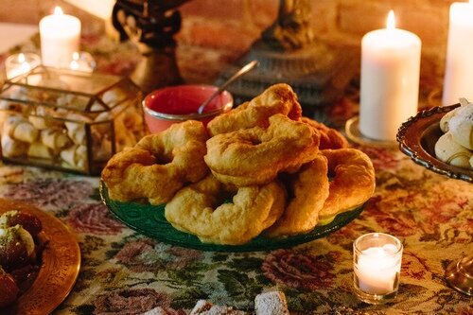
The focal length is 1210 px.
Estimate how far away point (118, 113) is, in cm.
148.8
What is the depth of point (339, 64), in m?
1.696
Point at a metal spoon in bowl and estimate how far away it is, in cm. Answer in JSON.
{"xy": [227, 83], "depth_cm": 146.9}
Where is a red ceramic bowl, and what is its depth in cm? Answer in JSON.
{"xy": [183, 105], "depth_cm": 151.3}
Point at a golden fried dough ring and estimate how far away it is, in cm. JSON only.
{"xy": [225, 217], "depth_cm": 120.9}
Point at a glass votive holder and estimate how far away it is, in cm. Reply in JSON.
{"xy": [376, 267], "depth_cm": 122.5}
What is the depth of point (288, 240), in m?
1.213
